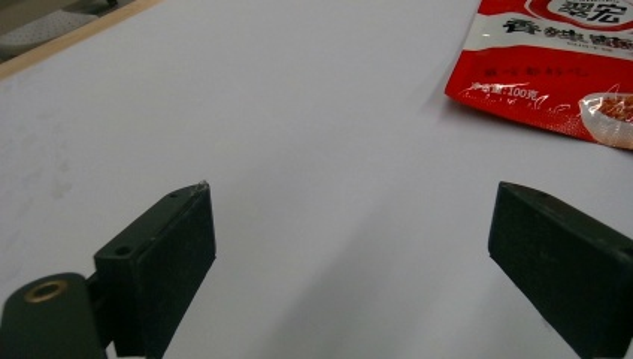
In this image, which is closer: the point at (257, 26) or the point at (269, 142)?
the point at (269, 142)

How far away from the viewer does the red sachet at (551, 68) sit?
19.7 centimetres

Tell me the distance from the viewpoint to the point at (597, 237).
6.5 centimetres

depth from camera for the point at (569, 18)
24.7 centimetres

